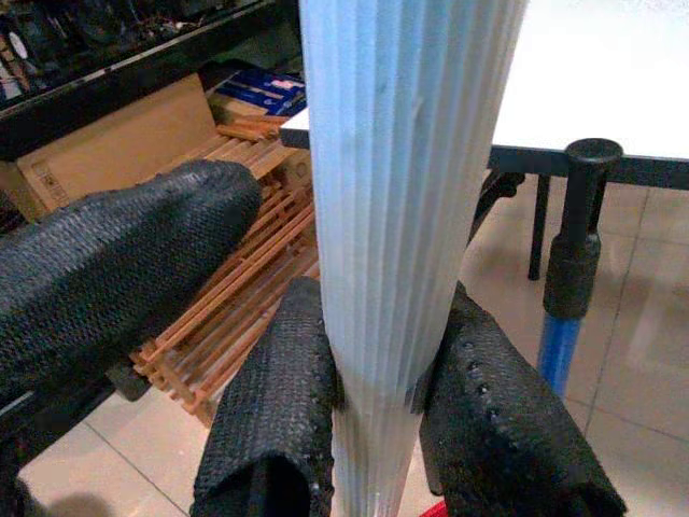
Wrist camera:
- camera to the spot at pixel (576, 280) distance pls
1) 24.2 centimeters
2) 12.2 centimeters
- 1) 24.2 centimeters
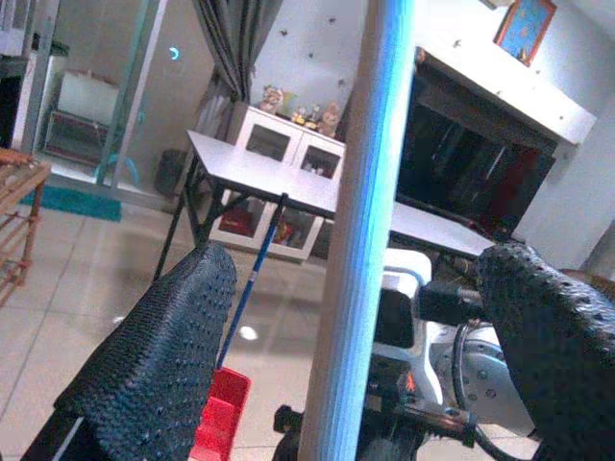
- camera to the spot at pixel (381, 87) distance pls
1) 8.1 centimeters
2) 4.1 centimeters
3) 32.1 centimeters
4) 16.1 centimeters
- 1) 8.1 centimeters
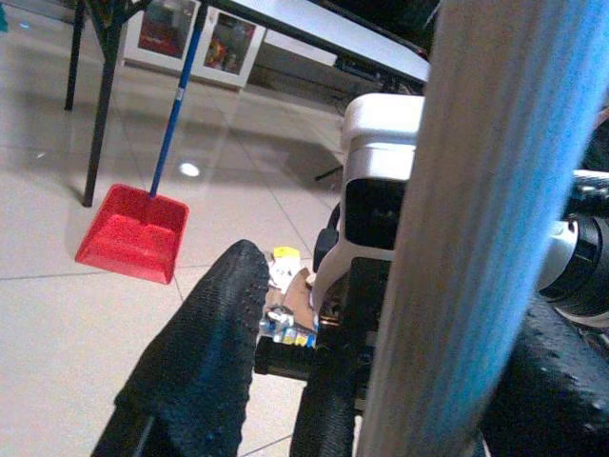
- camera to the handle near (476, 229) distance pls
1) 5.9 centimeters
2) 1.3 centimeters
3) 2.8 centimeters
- 1) 5.9 centimeters
